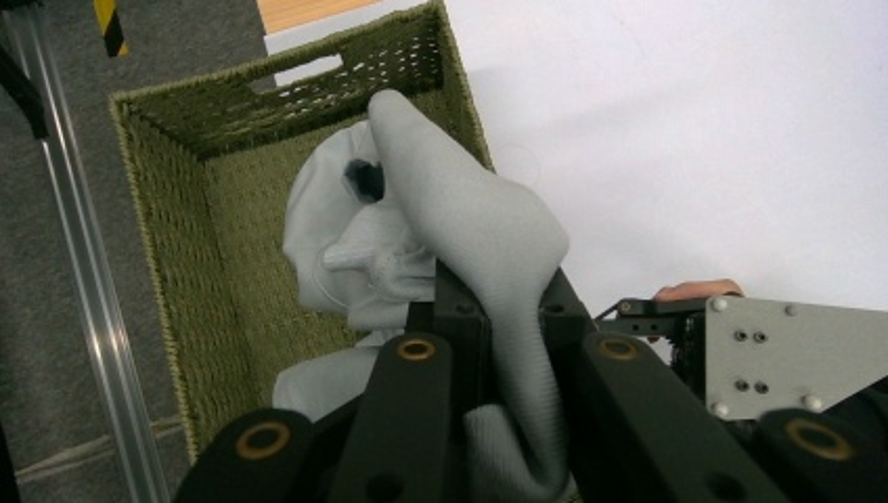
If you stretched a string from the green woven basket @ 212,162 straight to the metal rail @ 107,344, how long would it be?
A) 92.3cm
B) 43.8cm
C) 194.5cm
A) 92.3cm
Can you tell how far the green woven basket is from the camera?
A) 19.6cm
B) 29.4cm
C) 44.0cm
C) 44.0cm
